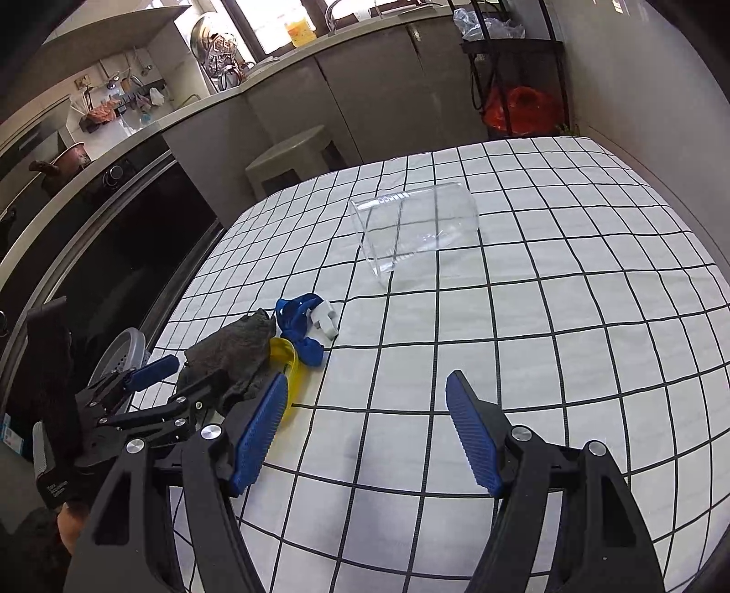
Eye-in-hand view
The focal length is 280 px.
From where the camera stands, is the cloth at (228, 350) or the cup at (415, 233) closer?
the cloth

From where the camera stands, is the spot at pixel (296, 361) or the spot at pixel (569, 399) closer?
the spot at pixel (569, 399)

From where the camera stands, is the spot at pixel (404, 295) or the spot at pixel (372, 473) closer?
the spot at pixel (372, 473)

